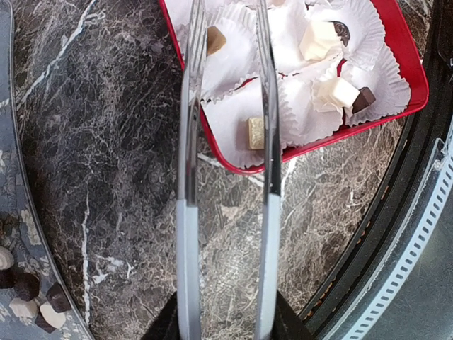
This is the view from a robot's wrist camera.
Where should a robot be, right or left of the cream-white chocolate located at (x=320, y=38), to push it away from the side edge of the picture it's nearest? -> Right
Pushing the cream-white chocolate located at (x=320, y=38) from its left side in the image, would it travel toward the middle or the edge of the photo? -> The edge
